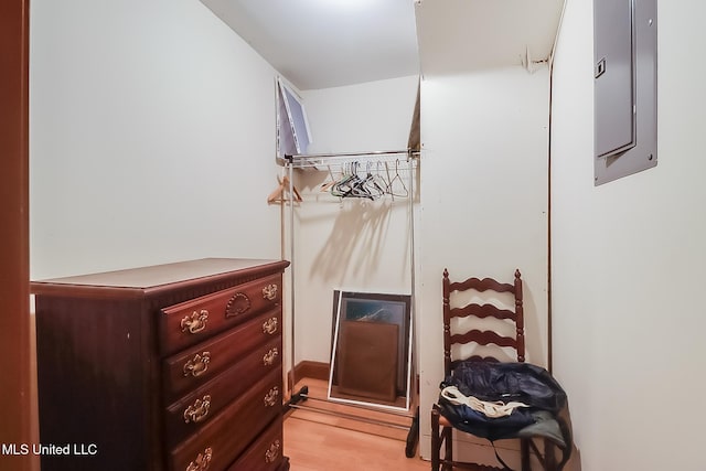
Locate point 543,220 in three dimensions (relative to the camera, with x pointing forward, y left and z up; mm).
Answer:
(1530, -969, 79)

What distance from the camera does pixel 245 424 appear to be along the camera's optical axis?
1123 mm

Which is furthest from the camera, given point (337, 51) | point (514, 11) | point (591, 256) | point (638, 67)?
point (337, 51)

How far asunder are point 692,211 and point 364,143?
2072 millimetres

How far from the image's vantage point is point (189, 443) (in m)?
0.88

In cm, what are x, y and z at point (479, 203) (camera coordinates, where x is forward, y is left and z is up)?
(160, -67, 17)

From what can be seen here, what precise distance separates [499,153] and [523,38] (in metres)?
0.52

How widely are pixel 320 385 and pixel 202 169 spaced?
189 cm

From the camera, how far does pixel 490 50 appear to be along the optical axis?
1457 millimetres

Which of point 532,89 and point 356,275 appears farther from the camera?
point 356,275

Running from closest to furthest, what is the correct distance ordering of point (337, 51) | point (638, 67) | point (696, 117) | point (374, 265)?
1. point (696, 117)
2. point (638, 67)
3. point (337, 51)
4. point (374, 265)

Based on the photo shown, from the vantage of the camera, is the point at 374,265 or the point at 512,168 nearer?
the point at 512,168

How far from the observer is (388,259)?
2.37 meters

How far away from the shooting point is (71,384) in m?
0.83

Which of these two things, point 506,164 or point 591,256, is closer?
point 591,256

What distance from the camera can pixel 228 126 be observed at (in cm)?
175

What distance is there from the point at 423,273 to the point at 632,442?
1028 mm

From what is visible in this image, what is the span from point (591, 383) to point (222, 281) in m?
1.28

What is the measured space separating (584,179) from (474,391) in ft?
3.26

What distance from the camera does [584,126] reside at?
1.06 meters

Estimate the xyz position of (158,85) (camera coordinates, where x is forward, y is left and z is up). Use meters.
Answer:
(1.32, 0.86, 0.66)

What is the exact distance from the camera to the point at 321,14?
64.5 inches

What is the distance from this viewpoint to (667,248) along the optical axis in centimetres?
61
